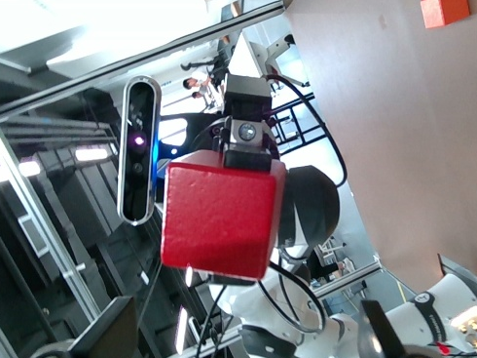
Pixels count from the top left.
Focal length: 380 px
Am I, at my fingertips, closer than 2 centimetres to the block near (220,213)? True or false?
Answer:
False
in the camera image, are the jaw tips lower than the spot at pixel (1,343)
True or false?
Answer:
False
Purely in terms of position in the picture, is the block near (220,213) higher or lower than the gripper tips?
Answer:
Higher
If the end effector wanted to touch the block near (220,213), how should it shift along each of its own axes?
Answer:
Left 1.8 centimetres, up 3.2 centimetres, forward 4.1 centimetres
